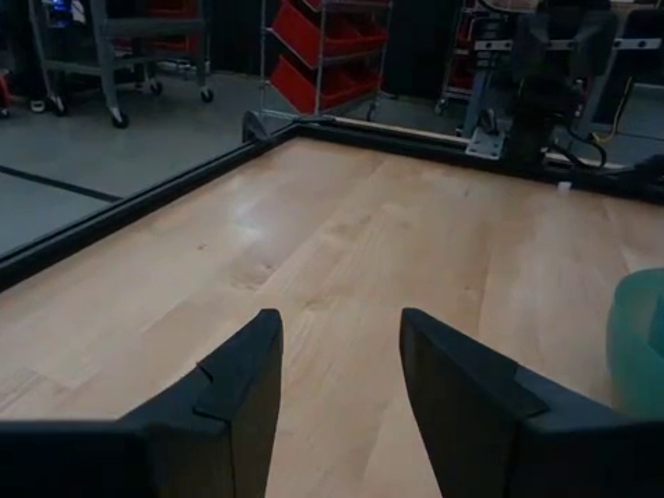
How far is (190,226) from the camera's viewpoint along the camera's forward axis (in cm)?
45.4

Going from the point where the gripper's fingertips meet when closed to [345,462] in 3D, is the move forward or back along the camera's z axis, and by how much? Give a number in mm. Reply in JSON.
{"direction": "forward", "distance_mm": 126}

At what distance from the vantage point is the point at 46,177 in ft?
7.549

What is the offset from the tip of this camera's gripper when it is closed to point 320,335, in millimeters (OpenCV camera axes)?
(-13, 42, 214)

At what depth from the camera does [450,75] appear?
4165 millimetres

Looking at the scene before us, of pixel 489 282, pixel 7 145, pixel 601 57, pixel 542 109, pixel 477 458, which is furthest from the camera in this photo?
pixel 7 145

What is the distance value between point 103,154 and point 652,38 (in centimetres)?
284.4

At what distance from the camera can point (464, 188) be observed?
2.029ft

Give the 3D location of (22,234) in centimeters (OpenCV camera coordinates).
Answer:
(-129.2, -6.1, 178.1)

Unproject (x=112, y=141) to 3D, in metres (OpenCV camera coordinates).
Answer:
(-1.456, -0.710, 2.878)

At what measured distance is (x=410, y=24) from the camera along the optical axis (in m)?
4.030

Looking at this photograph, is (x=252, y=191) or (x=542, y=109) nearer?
(x=252, y=191)

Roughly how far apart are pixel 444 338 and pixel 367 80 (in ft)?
12.315

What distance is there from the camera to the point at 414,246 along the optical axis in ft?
1.506

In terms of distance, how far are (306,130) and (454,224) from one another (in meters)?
0.370

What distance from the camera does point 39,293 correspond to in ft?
1.089

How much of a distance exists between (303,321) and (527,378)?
27.0 centimetres

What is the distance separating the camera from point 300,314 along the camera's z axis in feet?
1.127

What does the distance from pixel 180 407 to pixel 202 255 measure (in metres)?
0.359

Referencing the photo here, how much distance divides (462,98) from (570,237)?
4132 mm

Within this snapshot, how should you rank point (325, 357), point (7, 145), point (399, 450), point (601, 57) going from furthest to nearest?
1. point (7, 145)
2. point (601, 57)
3. point (325, 357)
4. point (399, 450)

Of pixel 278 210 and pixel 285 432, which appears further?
pixel 278 210

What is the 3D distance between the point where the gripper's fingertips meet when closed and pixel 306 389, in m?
0.182

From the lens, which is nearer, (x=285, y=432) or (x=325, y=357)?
(x=285, y=432)

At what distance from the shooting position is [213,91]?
4272mm

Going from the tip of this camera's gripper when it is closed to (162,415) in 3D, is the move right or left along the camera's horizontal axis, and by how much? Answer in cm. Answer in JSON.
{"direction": "left", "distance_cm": 2.6}

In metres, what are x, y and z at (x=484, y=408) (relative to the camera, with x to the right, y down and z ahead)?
(0.023, 0.024, 0.069)
